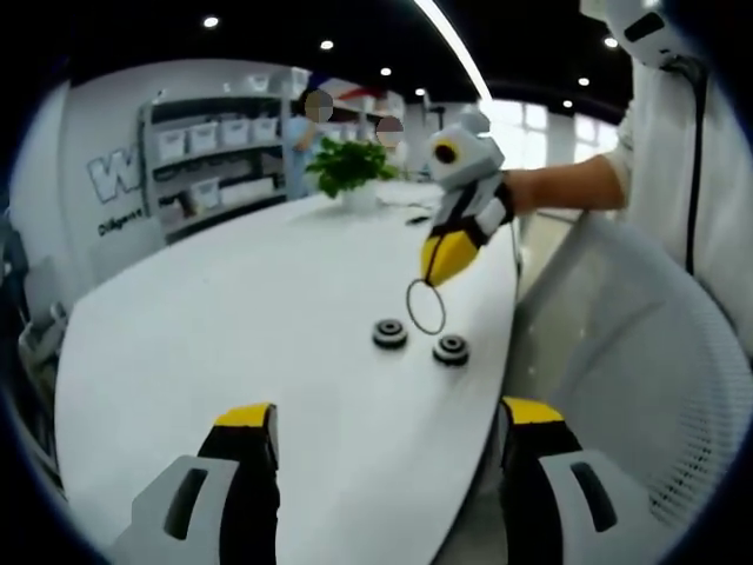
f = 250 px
Prompt: The small metal wheel at pixel (391,336) — how wide is it in reality?
Response: Best guess: 40 millimeters.

Prompt: Tell me how far into the scene the small metal wheel at pixel (391,336) sits, measured from the camera.
Response: Roughly 286 millimeters.

Prompt: Distance of the plant from the lens?
Response: Approximately 811 millimeters.

